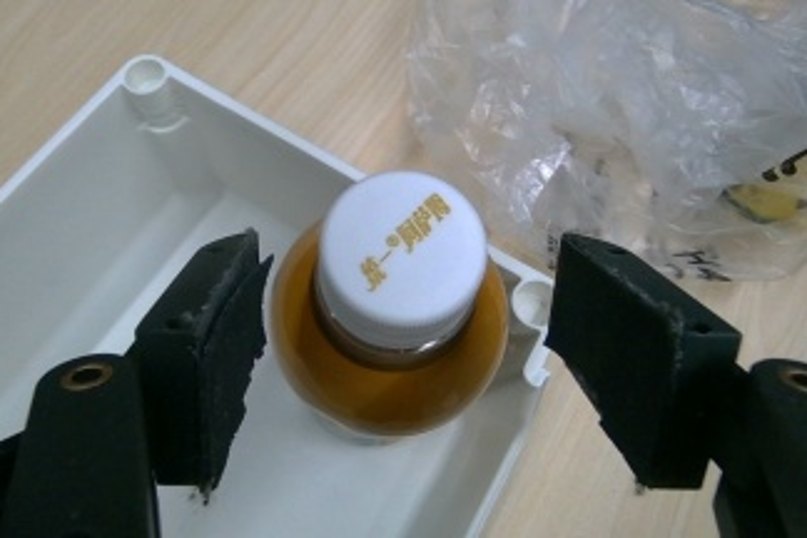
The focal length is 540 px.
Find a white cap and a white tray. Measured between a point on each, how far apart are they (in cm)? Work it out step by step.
White cap: pixel (402, 232), depth ≈ 9.4 cm
White tray: pixel (168, 170), depth ≈ 26.0 cm
Difference across the image ≈ 10.5 cm
Depth difference = 26.0 - 9.4 = 16.6 cm
Straight-line distance = sqrt(difference across the image^2 + depth difference^2) = sqrt(10.5^2 + 16.6^2) = 19.6 cm
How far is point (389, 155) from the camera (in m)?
0.293
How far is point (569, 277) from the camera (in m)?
0.096
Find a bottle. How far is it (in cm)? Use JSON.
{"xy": [389, 305], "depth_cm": 9.0}
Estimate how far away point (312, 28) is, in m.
0.326
